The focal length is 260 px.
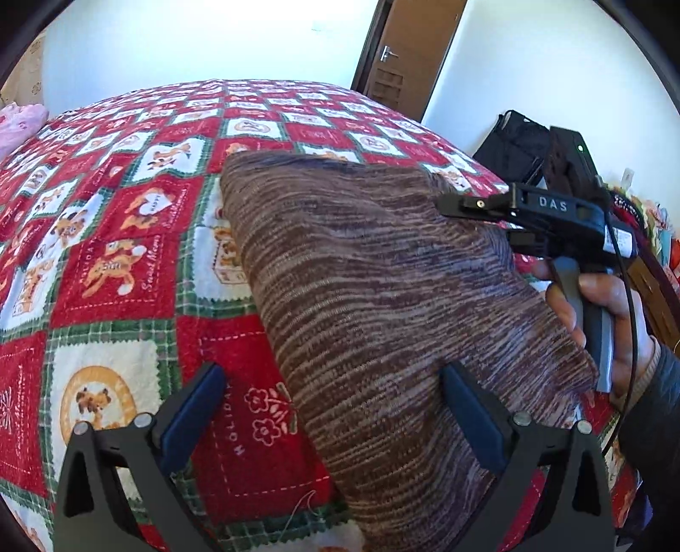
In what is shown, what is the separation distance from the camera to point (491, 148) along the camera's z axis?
1516 mm

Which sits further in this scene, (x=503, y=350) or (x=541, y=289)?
(x=541, y=289)

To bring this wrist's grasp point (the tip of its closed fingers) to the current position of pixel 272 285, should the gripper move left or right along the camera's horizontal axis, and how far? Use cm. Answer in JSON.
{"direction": "left", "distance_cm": 2.4}

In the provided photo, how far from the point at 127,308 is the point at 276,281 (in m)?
0.09

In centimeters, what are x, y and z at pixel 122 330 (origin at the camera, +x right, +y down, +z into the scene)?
(-10.9, 2.1, 10.2)

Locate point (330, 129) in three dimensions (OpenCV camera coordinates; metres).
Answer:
(-0.004, -0.266, 0.372)

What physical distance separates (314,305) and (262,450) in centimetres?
6.5

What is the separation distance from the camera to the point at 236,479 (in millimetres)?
79

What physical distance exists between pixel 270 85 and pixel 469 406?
3.420ft

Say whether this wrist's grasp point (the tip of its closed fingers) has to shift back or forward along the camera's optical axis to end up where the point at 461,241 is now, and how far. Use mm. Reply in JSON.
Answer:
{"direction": "forward", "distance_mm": 36}

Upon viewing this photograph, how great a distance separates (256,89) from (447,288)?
828 millimetres

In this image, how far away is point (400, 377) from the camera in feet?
0.28

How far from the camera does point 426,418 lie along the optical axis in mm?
79

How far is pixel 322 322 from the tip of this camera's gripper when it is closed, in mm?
47

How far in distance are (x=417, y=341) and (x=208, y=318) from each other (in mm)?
100

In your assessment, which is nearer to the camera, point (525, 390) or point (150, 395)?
point (150, 395)

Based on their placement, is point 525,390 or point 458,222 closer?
point 525,390

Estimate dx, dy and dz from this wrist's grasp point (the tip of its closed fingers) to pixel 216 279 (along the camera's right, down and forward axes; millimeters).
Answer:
(-65, -40, 6)

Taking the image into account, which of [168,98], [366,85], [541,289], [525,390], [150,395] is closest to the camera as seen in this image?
[150,395]

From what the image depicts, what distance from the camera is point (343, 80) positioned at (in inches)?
66.18

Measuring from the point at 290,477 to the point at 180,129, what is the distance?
404 mm

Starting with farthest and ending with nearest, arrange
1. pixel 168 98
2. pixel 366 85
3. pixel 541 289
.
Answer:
pixel 366 85
pixel 168 98
pixel 541 289

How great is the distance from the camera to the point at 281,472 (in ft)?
0.28

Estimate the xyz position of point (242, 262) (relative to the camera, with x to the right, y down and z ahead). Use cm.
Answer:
(-4.4, -1.3, 12.3)

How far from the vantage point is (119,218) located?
0.487 ft

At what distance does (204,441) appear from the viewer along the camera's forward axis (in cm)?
8.5

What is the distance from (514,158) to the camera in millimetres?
1355
